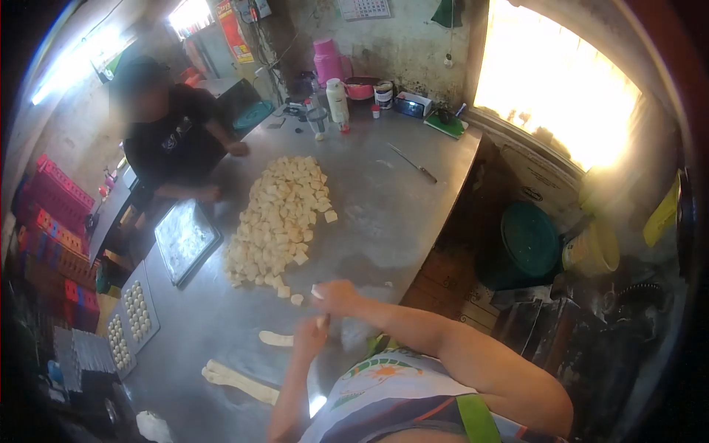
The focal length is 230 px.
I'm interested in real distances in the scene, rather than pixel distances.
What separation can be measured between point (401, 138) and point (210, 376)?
1291 millimetres

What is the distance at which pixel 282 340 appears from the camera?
0.643 metres

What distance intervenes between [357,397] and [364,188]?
739 millimetres

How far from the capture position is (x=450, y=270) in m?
1.326

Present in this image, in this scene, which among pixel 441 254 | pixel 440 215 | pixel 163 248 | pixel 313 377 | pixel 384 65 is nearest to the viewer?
pixel 313 377

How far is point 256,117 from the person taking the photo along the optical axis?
185.9 cm

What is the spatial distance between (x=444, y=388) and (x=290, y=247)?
66.8 centimetres

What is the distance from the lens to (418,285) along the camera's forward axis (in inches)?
56.67

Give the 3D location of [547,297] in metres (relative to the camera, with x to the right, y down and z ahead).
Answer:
(0.948, 0.343, 0.719)

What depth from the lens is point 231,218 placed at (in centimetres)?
92.5

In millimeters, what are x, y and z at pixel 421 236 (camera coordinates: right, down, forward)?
(257, 38, 761)

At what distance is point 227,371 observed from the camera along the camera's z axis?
591 mm

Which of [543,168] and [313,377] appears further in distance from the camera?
[543,168]

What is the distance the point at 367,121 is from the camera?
1.078 meters

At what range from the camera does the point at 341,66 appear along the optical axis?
1.020m

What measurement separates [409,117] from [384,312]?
3.277 ft

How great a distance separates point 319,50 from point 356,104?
0.374 m

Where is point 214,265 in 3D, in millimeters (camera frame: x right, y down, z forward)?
(-558, 169, 825)

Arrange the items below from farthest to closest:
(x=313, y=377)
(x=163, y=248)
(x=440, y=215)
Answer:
(x=163, y=248)
(x=440, y=215)
(x=313, y=377)

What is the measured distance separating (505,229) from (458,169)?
53.7cm

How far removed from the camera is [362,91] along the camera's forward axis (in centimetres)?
105.6

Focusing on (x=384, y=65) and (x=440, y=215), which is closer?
(x=440, y=215)
